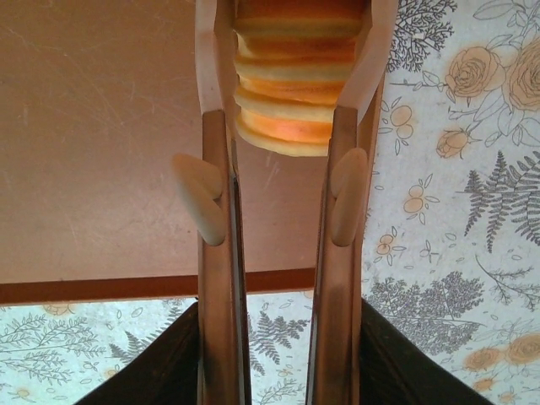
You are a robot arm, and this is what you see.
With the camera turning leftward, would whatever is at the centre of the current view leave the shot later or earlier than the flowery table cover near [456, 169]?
later

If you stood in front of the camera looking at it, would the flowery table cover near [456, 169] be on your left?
yes

